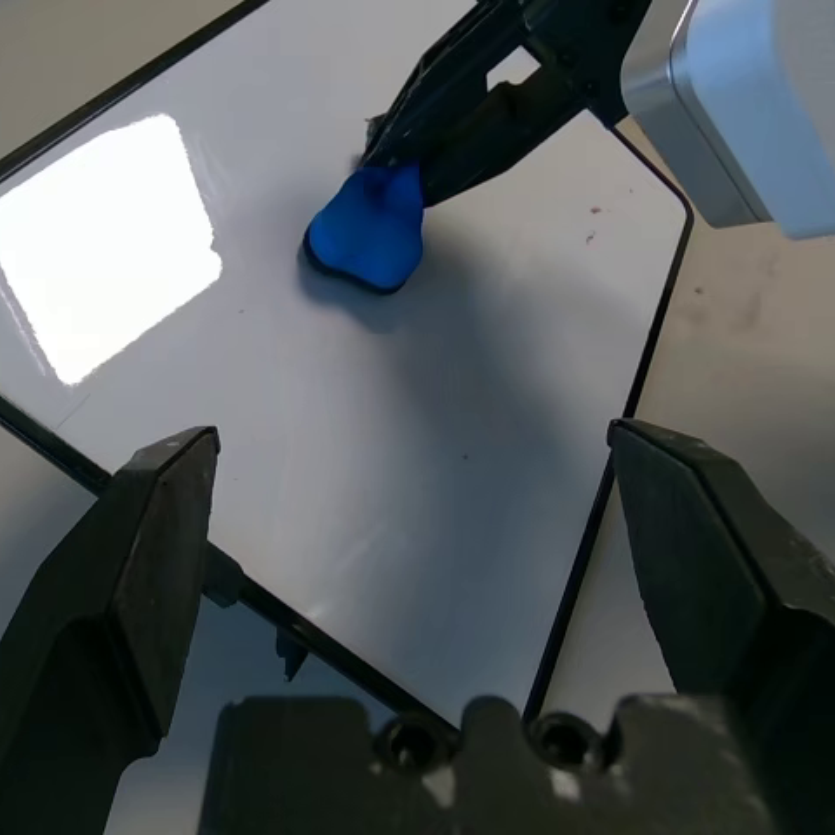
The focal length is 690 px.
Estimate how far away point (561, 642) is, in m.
0.203
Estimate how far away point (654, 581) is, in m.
0.104
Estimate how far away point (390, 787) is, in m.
0.056
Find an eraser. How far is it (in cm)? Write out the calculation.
Location: (367, 237)
Endpoints: (363, 167), (363, 287)
Size in pixels = 287 - 167 = 120 px
True size ≈ 4.0 cm
Depth = focal length × true size / size in pixels = 690 × 4.0 / 120 = 23.0 cm
